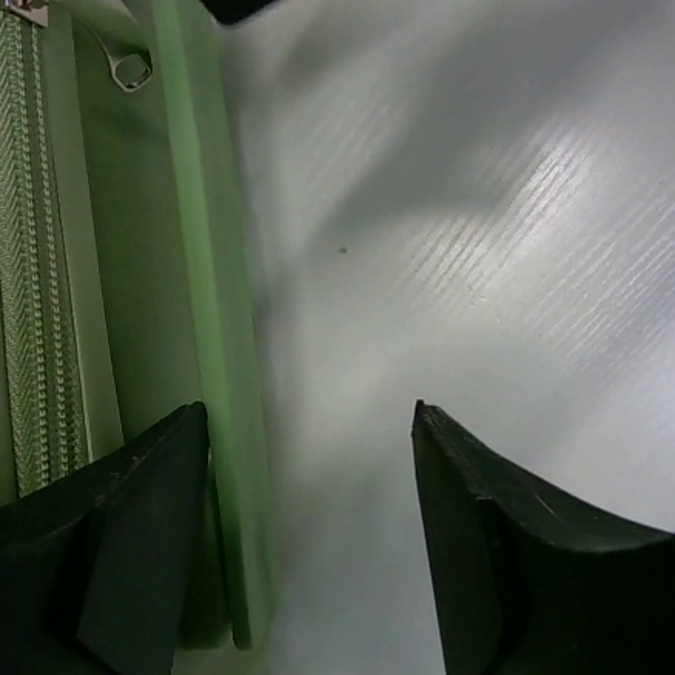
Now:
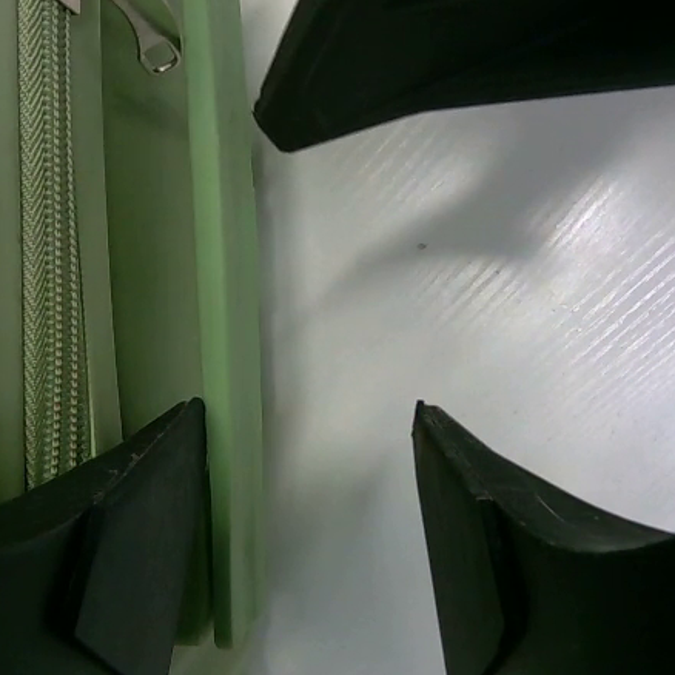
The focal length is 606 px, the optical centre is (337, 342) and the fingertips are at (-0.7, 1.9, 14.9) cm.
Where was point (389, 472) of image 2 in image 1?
[389, 463]
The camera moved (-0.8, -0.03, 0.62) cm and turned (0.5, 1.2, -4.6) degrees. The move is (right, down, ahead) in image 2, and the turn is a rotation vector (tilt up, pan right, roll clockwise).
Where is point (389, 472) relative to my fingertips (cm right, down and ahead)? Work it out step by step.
Same point in image 1: (389, 463)
Lens distortion: small
Corrected for the turn = (389, 463) rotated by (-0.5, -1.2, 4.6) degrees = (366, 472)
Parallax in x = 366 - 389 = -23 px
Pixels from centre = 366 - 337 = 29 px
Depth = (focal length * move right - pixels from centre * move ahead) / parallax = (606 * (-0.8) - 29 * 0.62) / (-23) = (-484.8 - 17.98) / (-23) = -502.78 / (-23) = 21.9 cm
Right of the camera = (x - centre x) * depth / focal length = (389 - 337) * 21.9 / 606 = 1.9 cm
Down from the camera = (y - centre y) * depth / focal length = (472 - 342) * 21.9 / 606 = 4.7 cm
Offset = (right, down, depth) - fingertips = (1.9, 4.7, 21.9) - (-0.7, 1.9, 14.9) = (2.6, 2.8, 7.0) cm
Between the fingers? no
